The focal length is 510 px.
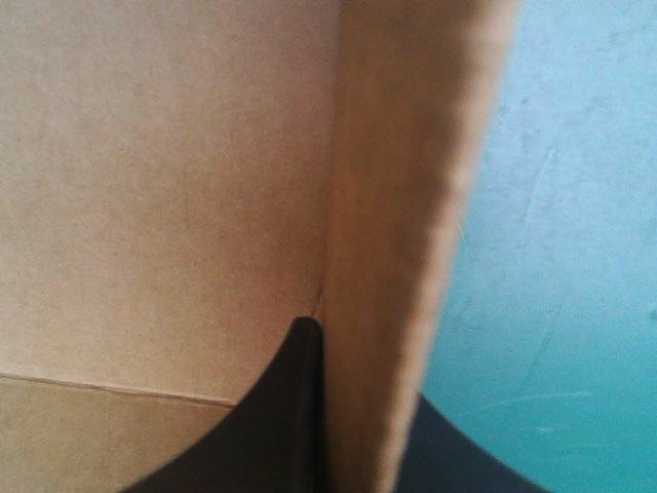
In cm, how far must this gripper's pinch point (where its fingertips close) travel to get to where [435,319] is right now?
6.8

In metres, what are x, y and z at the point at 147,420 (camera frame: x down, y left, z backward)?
(0.077, 0.069, -0.197)

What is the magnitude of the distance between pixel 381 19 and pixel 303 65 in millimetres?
29

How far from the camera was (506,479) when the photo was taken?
0.205ft

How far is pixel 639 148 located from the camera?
167 mm

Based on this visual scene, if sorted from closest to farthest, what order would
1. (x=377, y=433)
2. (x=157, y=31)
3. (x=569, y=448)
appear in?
1. (x=377, y=433)
2. (x=157, y=31)
3. (x=569, y=448)

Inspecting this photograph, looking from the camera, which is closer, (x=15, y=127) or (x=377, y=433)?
(x=377, y=433)

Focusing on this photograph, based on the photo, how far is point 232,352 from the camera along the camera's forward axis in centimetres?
19.0

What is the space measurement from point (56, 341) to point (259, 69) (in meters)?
0.126

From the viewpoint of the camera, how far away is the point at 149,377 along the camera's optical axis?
19.4 cm

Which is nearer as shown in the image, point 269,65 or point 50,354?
point 269,65

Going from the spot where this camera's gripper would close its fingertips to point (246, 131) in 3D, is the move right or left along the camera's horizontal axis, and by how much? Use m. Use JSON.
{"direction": "left", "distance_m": 0.029}

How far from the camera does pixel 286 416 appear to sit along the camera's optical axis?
78 mm

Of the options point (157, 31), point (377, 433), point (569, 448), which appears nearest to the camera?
point (377, 433)

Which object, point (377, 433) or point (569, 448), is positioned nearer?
point (377, 433)

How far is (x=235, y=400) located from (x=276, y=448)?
0.132 meters

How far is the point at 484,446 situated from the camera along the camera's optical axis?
19.4cm

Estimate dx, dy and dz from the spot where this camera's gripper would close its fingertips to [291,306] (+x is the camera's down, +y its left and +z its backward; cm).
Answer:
(-0.1, 1.4, -6.3)

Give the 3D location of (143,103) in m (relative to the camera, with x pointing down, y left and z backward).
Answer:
(-0.040, 0.061, -0.170)

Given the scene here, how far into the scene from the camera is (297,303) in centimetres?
18.4

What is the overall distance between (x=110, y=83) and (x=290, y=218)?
0.074m

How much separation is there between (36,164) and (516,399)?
191mm

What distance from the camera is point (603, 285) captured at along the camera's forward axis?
0.583 feet

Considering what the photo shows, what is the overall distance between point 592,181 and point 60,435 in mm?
218

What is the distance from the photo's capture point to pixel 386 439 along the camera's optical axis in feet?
0.238

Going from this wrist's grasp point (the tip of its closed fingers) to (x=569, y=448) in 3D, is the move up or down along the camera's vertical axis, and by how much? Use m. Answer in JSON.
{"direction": "down", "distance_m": 0.053}

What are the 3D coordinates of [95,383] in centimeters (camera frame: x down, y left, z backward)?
(6.2, 8.8, -19.6)
